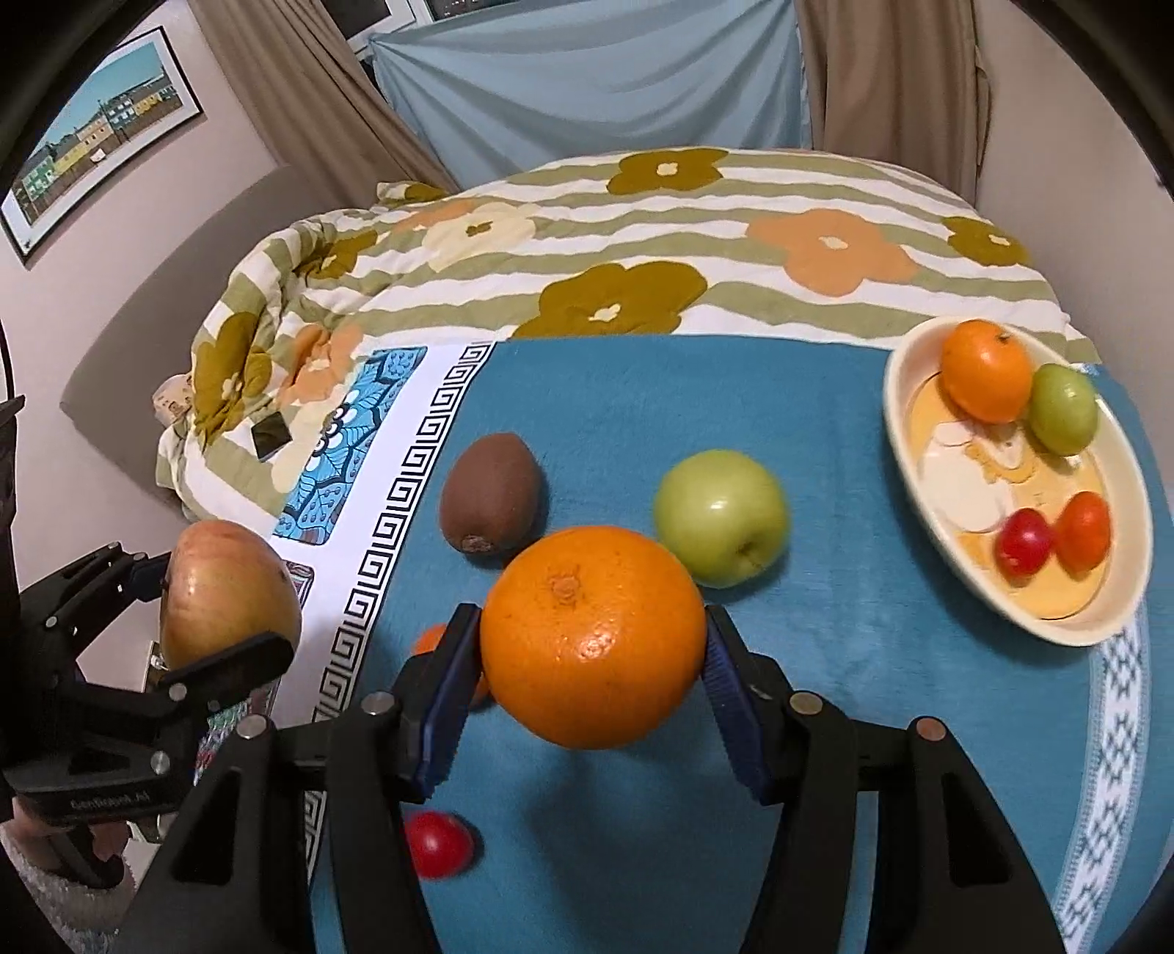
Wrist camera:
Is the width of the orange @ (593, 621) above 4.8 in?
A) Yes
B) No
B
Based on this photo, what's the distance between the blue cloth @ (637, 849) and the orange @ (593, 621)?
A) 5 in
B) 9 in
A
Which sits in front relative to the camera, the large apple @ (719, 508) or the orange @ (593, 621)?
A) the large apple
B) the orange
B
Depth estimate for the blue cloth @ (637, 849), please.
A) 5 in
B) 4 in
C) 2 in
A
